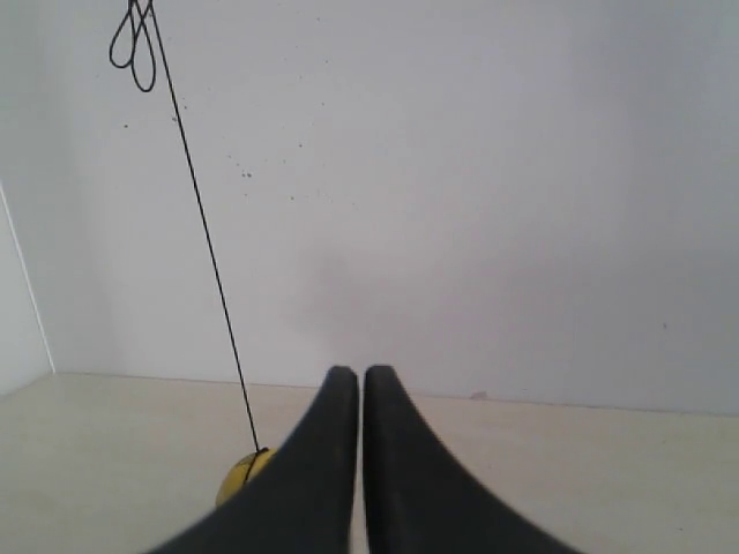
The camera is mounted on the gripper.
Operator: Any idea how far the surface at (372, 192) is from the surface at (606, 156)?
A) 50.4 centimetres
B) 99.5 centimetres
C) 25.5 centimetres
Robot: C)
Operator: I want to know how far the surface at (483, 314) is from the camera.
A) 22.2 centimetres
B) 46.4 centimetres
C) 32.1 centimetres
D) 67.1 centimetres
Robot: D)
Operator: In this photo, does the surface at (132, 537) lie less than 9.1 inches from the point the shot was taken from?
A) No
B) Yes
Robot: A)
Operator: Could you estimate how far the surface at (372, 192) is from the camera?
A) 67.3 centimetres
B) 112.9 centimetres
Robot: A)
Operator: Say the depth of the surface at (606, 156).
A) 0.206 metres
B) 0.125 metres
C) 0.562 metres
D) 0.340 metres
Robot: C)
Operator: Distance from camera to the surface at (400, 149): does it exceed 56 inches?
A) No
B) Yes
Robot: A)
